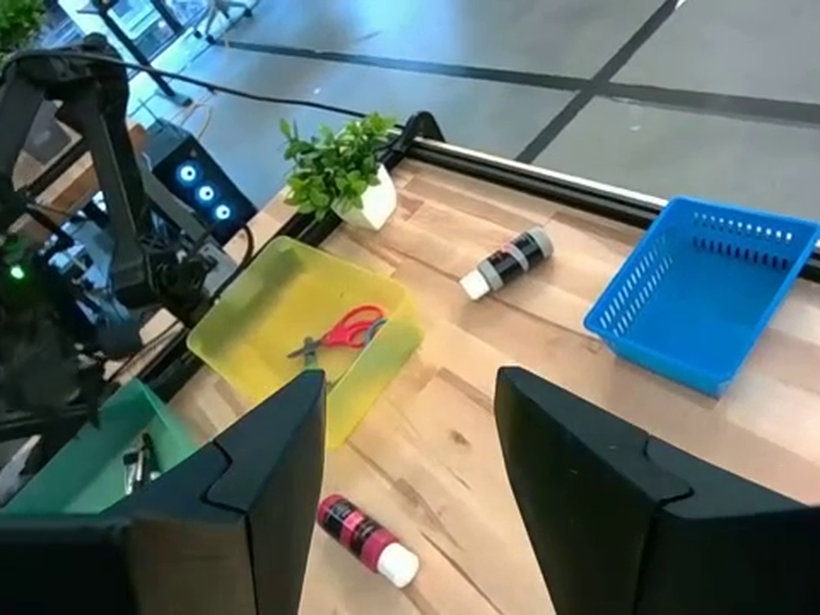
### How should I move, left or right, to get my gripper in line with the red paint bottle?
left

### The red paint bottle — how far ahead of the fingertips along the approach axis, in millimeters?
282 mm

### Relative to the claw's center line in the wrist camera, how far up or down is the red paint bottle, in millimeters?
down: 287 mm

